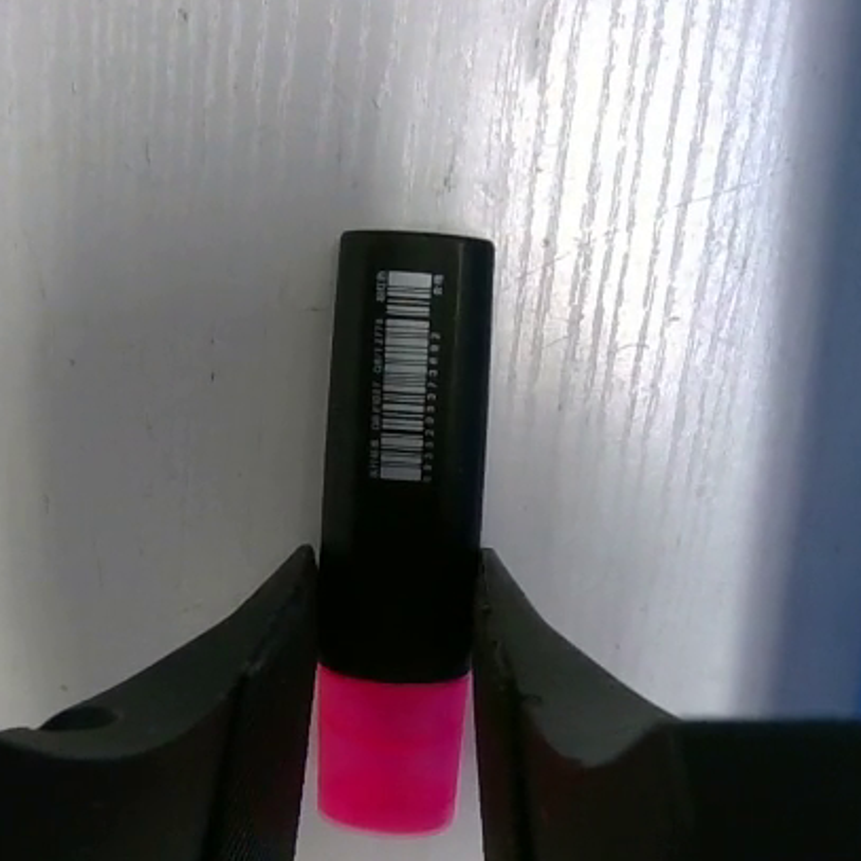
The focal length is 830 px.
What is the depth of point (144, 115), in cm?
12.7
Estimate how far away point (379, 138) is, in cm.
12.8
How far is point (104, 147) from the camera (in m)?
0.128
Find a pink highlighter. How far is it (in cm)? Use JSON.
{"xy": [415, 292], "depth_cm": 12.4}
